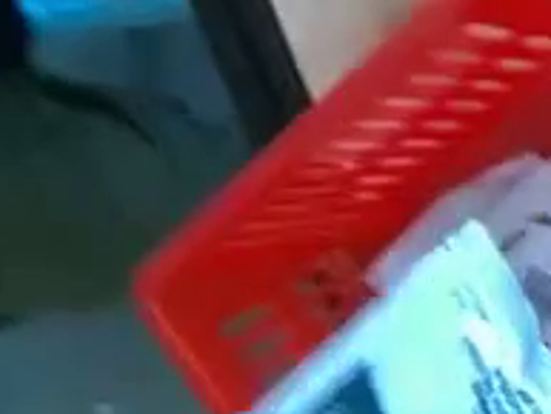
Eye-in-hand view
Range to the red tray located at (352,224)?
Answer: about 0.214 m
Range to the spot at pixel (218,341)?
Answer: about 0.194 m
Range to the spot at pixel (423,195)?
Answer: about 0.209 m
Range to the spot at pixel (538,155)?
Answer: about 0.195 m
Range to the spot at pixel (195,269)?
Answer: about 0.191 m
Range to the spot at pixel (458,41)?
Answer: about 0.159 m
